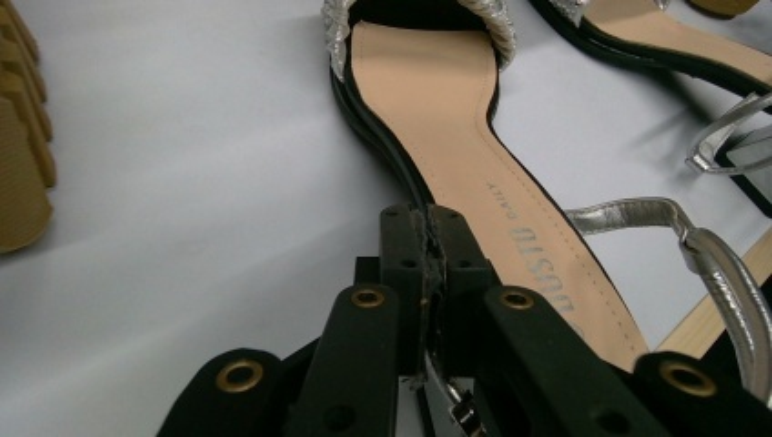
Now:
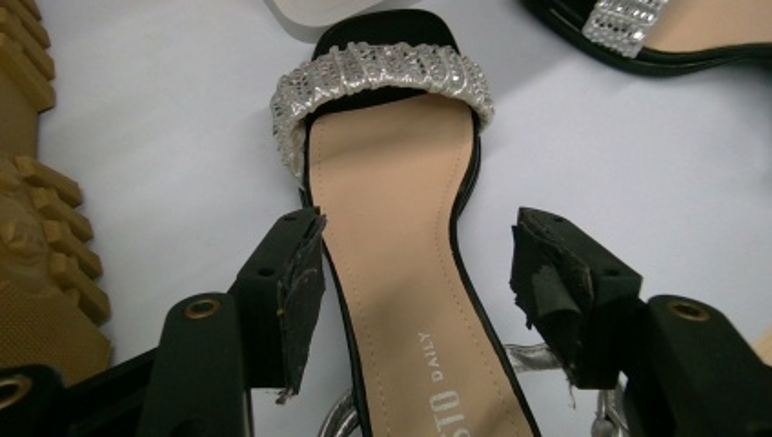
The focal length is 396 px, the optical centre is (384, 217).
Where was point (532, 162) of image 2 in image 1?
[542, 111]
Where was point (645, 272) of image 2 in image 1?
hidden
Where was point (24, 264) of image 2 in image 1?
out of view
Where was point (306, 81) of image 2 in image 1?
out of view
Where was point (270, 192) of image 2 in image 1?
[296, 89]
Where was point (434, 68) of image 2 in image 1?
out of view
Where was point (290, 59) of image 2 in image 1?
out of view
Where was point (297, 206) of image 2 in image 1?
[325, 106]
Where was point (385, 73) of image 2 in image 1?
out of view
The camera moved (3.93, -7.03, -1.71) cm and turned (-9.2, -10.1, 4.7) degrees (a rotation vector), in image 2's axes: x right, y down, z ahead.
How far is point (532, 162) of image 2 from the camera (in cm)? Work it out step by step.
In image 1: (542, 111)
Lens distortion: small
With the camera's turn undone = (542, 111) rotated by (9.2, 10.1, -4.7) degrees = (630, 7)
Disparity in y = 7 − 162 = -155 px
Pixels from centre = 7 − 217 = -210 px
Depth = (focal length × move down − pixels from centre × move ahead) / disparity = (396 × (-7.03) − (-210) × (-1.71)) / (-155) = (-2783.88 − 359.1) / (-155) = -3142.98 / (-155) = 20.3 cm
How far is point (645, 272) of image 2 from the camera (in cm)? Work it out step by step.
In image 1: hidden, so can't triangulate
Depth ≈ 18.7 cm
